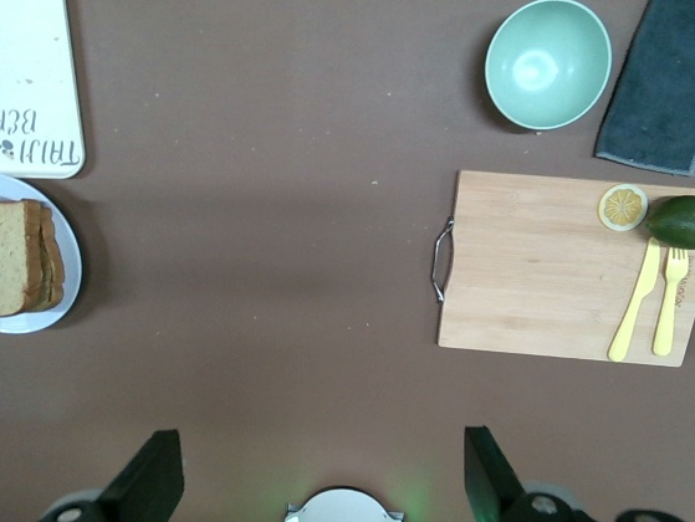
Give the depth of pixel (383,281) relative to the camera.
=> 64.6 centimetres
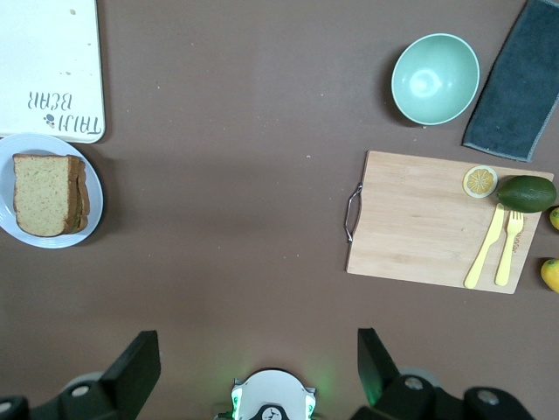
Give the depth of pixel (237,302) relative to the camera.
=> 70.4 centimetres
